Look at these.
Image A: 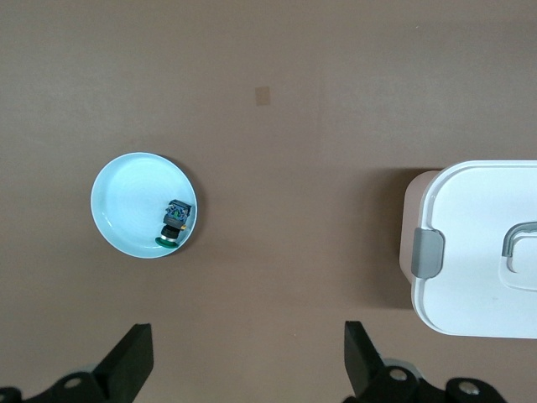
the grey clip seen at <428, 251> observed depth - 0.416 m
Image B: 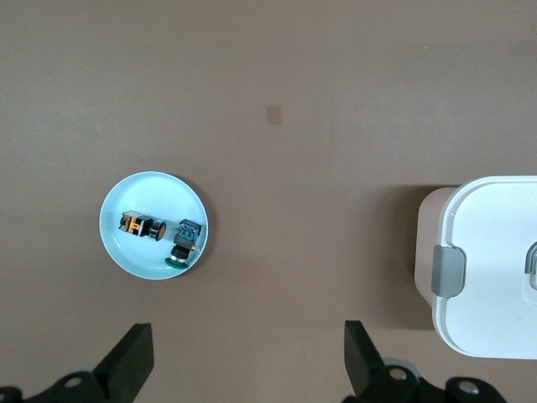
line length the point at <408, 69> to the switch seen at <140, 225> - 0.506 m
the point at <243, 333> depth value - 0.589 m
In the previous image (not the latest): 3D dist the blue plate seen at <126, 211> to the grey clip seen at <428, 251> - 0.492 m
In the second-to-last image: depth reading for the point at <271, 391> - 0.639 m
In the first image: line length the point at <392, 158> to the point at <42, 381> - 0.803 m
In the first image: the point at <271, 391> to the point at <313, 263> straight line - 0.278 m
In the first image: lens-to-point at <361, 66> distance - 0.524 m
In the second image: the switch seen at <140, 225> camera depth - 0.528 m
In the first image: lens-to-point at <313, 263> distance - 0.588 m
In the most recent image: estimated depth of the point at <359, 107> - 0.535 m
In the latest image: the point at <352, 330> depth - 0.137 m
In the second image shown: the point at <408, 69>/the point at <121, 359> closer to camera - The point at <121, 359>
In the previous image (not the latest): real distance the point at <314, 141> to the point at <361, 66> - 0.140 m
